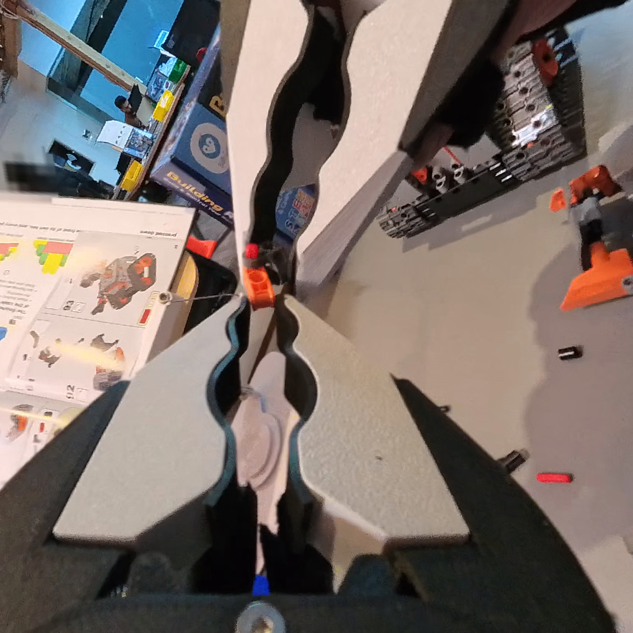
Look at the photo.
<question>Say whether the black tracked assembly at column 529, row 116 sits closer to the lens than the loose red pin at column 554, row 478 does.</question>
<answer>No</answer>
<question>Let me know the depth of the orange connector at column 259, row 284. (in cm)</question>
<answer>14.6 centimeters</answer>
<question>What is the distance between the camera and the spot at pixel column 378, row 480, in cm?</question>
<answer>7.2 centimeters</answer>
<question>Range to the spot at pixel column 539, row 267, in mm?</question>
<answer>315 millimeters</answer>
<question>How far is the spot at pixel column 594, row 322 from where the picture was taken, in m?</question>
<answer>0.271 meters</answer>
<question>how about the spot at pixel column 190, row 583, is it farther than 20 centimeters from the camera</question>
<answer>Yes</answer>
